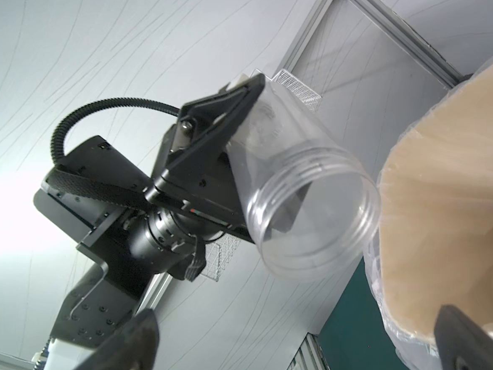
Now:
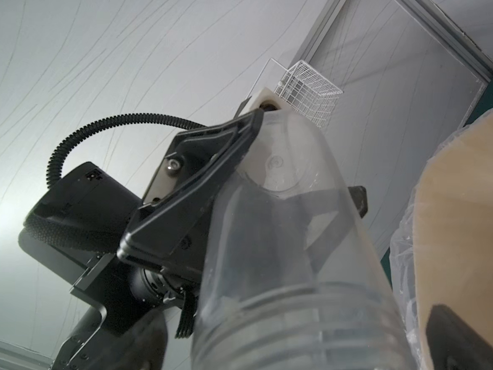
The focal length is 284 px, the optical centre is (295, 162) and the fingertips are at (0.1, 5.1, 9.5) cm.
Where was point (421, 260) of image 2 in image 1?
[384, 227]
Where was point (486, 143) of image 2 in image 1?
[436, 132]
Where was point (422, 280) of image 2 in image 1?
[385, 242]
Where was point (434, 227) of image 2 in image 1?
[396, 202]
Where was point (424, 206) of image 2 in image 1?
[388, 185]
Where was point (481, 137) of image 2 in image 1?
[431, 127]
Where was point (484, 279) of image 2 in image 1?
[437, 242]
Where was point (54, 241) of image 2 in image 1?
[76, 191]
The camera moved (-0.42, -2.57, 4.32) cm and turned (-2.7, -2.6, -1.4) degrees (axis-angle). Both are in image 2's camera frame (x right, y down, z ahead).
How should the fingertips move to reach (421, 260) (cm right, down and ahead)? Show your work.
In image 1: (384, 227)
Lens distortion: small
Without the rotation = (384, 227) rotated by (2.7, 2.6, 1.4) degrees = (396, 216)
Disparity in y = 216 - 260 = -44 px
Pixels from centre = 216 - 162 = 54 px
Depth = (focal length * move down - pixels from centre * move ahead) / disparity = (284 * (-2.57) - 54 * 4.32) / (-44) = (-729.88 - 233.28) / (-44) = -963.16 / (-44) = 21.9 cm
Right of the camera ~ 9.7 cm
Down from the camera ~ 7.0 cm
Offset = (right, down, depth) - fingertips = (9.7, 7.0, 21.9) - (0.1, 5.1, 9.5) = (9.6, 1.9, 12.4) cm
Is that point where the fingertips would close? no
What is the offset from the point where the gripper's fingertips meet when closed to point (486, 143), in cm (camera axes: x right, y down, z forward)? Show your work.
In image 1: (436, 132)
Lens distortion: small
Without the rotation = (436, 132) rotated by (2.7, 2.6, 1.4) degrees = (454, 121)
Disparity in x = 454 - 486 = -32 px
Pixels from centre = 454 - 295 = 159 px
Depth = (focal length * move right - pixels from centre * move ahead) / disparity = (284 * (-0.42) - 159 * 4.32) / (-32) = (-119.28 - 686.88) / (-32) = -806.16 / (-32) = 25.2 cm
Right of the camera = (x - centre x) * depth / focal length = (486 - 295) * 25.2 / 284 = 16.9 cm
Down from the camera = (y - centre y) * depth / focal length = (143 - 162) * 25.2 / 284 = -1.7 cm
Offset = (right, down, depth) - fingertips = (16.9, -1.7, 25.2) - (0.1, 5.1, 9.5) = (16.8, -6.8, 15.7) cm
Is that point where the fingertips would close? no
